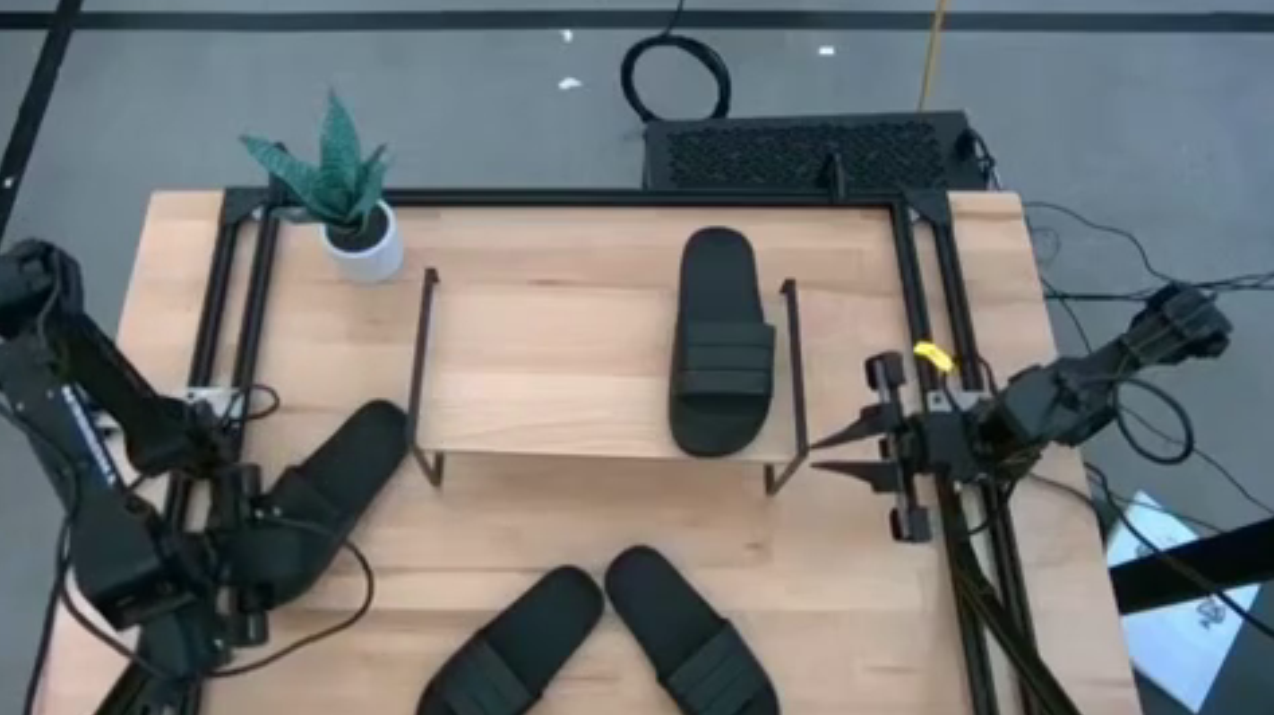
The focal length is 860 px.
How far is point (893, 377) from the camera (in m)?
0.806
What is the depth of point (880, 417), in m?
0.803
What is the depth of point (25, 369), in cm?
66.2
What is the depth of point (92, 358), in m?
0.787
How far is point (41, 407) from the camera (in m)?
0.670
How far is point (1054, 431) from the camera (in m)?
0.723
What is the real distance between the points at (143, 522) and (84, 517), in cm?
4.4
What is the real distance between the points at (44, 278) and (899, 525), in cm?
80.0
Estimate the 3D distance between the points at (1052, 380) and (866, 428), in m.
0.162
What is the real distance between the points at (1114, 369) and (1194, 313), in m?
0.113
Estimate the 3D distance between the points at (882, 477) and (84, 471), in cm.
68.9
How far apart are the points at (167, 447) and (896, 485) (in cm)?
72.5
